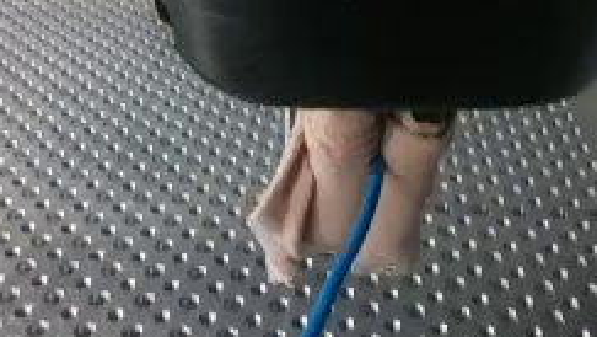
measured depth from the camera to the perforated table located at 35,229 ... 38cm
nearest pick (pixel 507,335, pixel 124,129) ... pixel 507,335
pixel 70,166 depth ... 44cm
